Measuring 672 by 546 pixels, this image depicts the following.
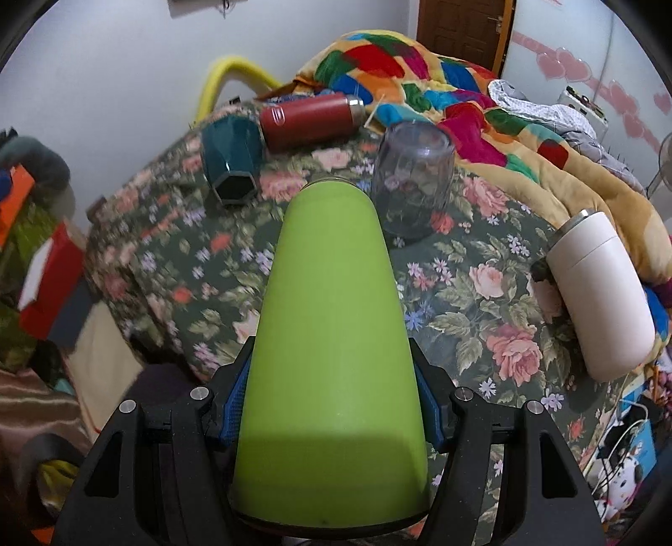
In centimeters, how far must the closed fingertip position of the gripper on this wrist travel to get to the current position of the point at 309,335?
5.0

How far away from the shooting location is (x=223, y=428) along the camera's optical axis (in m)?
0.07

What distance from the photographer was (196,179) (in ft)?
1.15

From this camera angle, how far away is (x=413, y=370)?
8.8cm

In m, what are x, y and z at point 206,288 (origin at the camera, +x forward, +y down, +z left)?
(0.214, 0.009, 0.107)

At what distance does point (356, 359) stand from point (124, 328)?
14.51 inches

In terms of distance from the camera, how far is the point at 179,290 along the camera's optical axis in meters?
0.21

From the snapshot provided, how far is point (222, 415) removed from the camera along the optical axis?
2.76 inches

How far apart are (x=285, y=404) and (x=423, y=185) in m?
0.17

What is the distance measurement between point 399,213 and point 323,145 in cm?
16.3

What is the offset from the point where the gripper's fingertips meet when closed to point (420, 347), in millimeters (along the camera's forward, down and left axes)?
(47, 14, -66)

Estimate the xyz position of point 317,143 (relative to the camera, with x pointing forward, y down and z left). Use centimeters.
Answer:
(30.4, -17.3, 1.3)

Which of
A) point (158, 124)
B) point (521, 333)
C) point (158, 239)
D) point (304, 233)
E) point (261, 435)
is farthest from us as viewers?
point (158, 124)

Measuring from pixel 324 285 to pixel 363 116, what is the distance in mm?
276

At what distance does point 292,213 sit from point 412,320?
4.58 inches

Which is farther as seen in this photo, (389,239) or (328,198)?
(389,239)

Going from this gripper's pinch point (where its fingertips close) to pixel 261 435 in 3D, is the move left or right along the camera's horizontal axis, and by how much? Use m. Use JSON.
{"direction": "left", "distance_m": 0.021}

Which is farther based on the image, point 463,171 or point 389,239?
point 463,171

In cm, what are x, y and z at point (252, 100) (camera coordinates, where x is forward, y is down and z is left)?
(58.4, -49.9, 21.2)

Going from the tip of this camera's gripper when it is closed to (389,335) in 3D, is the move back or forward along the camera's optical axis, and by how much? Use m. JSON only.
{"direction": "back", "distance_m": 0.041}

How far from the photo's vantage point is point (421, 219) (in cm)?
20.3

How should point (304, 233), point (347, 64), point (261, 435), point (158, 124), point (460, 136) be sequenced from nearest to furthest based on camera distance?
point (261, 435), point (304, 233), point (460, 136), point (347, 64), point (158, 124)

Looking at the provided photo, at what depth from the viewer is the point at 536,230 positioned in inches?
8.45

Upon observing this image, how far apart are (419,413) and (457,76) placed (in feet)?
3.26

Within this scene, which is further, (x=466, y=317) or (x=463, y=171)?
(x=463, y=171)

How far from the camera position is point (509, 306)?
0.18 m

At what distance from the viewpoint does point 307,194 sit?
0.477 ft
